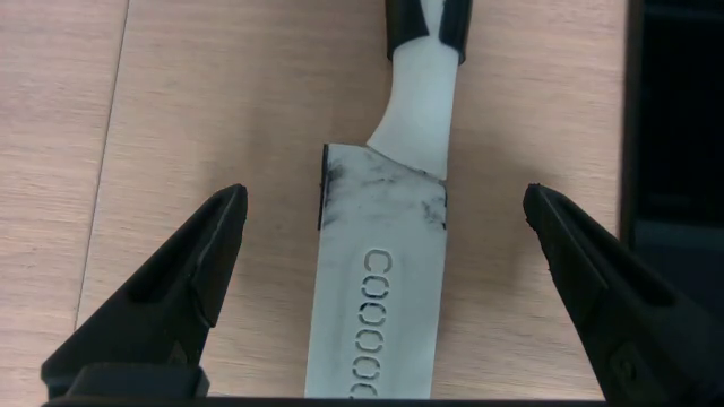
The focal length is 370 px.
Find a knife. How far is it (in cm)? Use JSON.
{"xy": [382, 205], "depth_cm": 11.7}
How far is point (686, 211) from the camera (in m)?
0.133
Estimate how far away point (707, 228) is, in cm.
13.2
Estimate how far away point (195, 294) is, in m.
0.085
